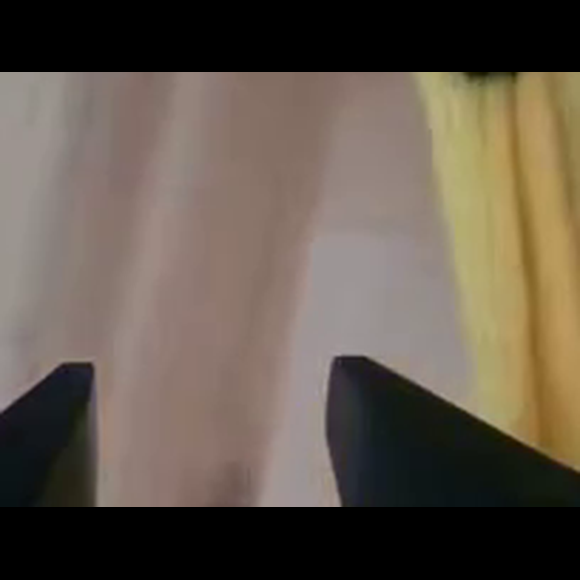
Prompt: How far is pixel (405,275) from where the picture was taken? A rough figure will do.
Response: 19 centimeters from the camera.

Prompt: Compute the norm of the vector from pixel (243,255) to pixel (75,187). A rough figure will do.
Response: About 6 centimeters, straight-line.

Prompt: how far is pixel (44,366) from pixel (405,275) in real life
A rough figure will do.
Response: About 10 centimeters apart.

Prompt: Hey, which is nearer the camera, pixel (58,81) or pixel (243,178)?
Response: Pixel (243,178) is closest.

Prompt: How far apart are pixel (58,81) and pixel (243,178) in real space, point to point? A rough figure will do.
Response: I'd say 8 centimeters.

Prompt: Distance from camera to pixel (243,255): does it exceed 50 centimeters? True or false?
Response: false

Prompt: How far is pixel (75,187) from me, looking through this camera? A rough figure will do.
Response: Close to 24 centimeters.

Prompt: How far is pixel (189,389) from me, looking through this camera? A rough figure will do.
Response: That's 21 centimeters.

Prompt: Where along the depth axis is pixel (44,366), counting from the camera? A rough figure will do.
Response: Maybe 24 centimeters.

